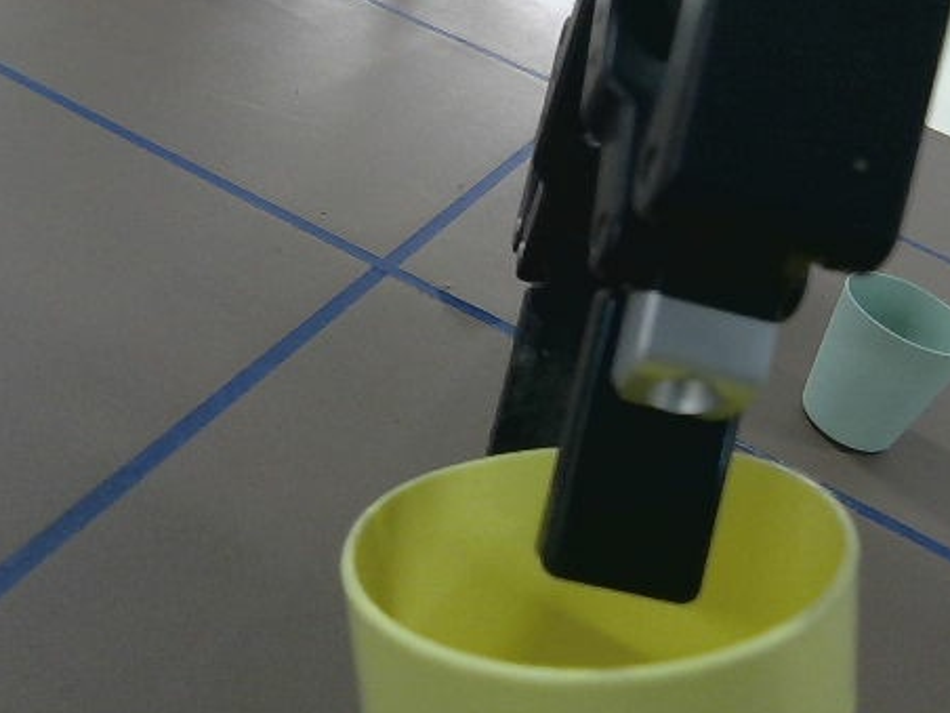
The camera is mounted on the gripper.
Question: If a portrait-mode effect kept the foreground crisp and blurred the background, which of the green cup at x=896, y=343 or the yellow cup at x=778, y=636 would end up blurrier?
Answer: the green cup

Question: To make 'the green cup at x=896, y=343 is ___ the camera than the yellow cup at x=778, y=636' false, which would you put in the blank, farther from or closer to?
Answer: closer to

